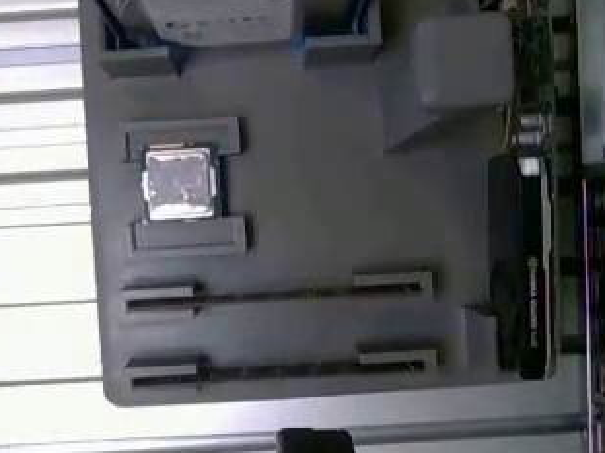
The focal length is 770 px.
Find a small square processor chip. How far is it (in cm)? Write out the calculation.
Location: (177, 183)
Edges: (142, 182), (216, 182)
Size in pixels = 216 − 142 = 74 px
Real size ≈ 3.4 cm
Distance from the camera = focal length × real size ÷ size in pixels = 770 × 3.4 ÷ 74 = 35.4 cm
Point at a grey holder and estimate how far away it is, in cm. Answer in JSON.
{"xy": [298, 164], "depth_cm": 36.9}
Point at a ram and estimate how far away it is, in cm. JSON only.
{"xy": [279, 292], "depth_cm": 37.0}
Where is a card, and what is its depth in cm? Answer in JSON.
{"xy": [522, 271], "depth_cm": 30.4}
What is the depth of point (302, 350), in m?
0.371
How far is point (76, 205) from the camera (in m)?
0.379
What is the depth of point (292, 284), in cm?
37.0
